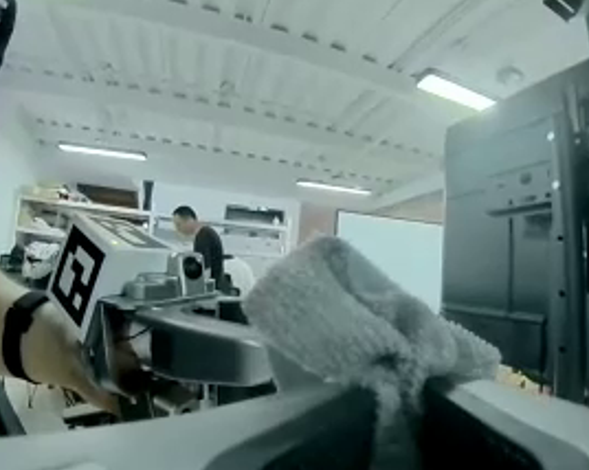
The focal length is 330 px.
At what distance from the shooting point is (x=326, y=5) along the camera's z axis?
1958 millimetres

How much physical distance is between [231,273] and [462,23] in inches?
140.02

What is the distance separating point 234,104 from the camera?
368.0cm

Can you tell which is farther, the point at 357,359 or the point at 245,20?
the point at 245,20

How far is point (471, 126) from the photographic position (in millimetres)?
845

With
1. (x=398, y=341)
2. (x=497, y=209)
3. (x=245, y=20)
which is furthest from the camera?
(x=245, y=20)

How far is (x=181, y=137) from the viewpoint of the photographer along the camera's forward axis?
4.83m

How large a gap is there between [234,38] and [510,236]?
7.713 ft

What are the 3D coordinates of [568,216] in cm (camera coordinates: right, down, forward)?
(42.2, -2.3, 40.2)

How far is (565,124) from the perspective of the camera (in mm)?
413

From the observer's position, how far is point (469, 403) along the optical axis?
0.08 meters

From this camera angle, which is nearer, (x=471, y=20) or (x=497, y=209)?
(x=497, y=209)

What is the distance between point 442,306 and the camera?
893mm

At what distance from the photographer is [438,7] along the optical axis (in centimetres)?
170.9

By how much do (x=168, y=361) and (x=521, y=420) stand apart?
166 mm

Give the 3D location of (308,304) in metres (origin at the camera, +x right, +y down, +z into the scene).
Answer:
(0.004, 0.021, 0.103)

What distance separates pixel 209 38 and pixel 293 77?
933 mm
